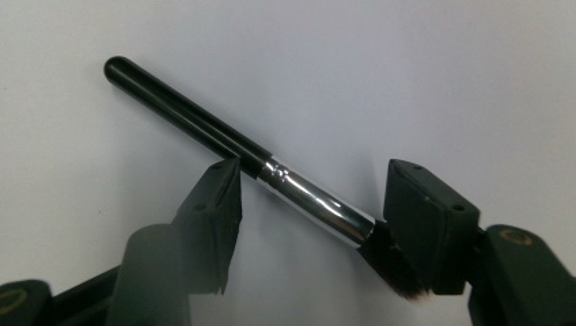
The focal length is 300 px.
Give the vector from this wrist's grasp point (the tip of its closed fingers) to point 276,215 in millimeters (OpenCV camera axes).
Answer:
(-13, 15, 8)

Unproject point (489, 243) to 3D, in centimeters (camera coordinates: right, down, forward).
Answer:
(4.2, 1.7, 6.1)

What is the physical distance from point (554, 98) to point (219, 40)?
14.4 cm

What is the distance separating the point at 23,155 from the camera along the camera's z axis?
121 mm

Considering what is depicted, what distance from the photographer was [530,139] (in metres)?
0.12

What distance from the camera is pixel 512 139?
123mm

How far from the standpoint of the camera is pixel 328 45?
0.12m

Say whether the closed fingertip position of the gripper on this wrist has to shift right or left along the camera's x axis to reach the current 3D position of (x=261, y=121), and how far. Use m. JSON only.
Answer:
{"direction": "left", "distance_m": 0.020}

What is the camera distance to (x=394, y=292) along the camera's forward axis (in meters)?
0.12

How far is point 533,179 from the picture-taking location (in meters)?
0.12

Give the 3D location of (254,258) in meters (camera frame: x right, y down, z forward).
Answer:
(-0.013, 0.039, 0.120)

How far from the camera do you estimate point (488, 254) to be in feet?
0.20

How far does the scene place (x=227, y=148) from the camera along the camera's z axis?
0.11m

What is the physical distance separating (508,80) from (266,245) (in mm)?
123

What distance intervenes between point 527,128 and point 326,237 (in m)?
0.10

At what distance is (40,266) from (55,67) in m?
0.08

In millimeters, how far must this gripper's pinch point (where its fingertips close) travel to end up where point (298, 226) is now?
22

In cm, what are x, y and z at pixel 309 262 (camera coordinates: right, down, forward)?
(0.9, 4.1, 12.0)

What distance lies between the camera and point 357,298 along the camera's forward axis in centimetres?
11.9

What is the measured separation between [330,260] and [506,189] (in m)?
0.08

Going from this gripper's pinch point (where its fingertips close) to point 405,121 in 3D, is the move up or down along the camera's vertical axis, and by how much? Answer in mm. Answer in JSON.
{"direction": "up", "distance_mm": 23}

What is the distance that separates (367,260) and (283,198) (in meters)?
0.04
